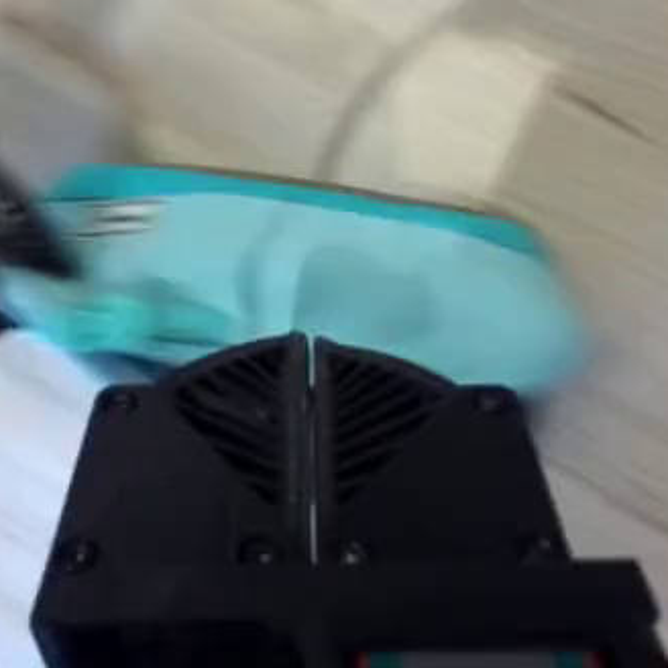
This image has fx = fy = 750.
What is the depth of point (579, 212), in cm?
29.3
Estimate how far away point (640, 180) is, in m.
0.28
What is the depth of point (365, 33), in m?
0.30
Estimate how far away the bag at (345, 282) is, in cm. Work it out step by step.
Physical size ≈ 17.2 cm
Opposite edges: (86, 271), (567, 292)
Apparent size = √((567 − 86)² + (292 − 271)²) = 481 px
Distance from the camera = focal length × physical size ÷ apparent size = 750 × 17.2 ÷ 481 = 26.8 cm
